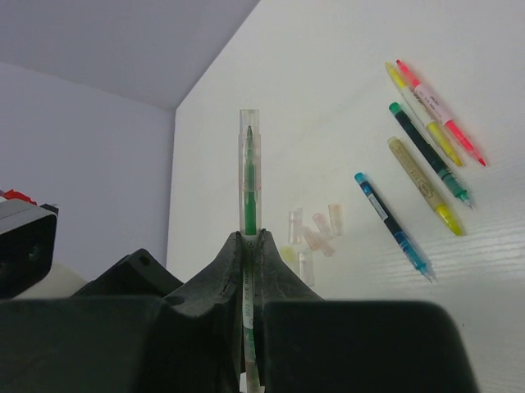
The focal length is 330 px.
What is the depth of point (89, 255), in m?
0.70
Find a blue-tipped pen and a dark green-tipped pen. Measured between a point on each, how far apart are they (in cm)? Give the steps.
Blue-tipped pen: at (392, 223), depth ≈ 28.0 cm
Dark green-tipped pen: at (426, 151), depth ≈ 26.4 cm
Gap in the image plane ≈ 6.4 cm
Depth gap = 28.0 - 26.4 = 1.6 cm
Straight-line distance = √(gap in the image plane² + depth gap²) = √(6.4² + 1.6²) = 6.6 cm
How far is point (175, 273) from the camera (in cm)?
71.6
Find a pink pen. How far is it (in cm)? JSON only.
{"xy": [440, 112], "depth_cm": 25.9}
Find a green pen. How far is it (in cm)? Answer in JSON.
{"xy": [248, 205], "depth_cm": 13.8}
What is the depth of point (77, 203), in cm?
72.1
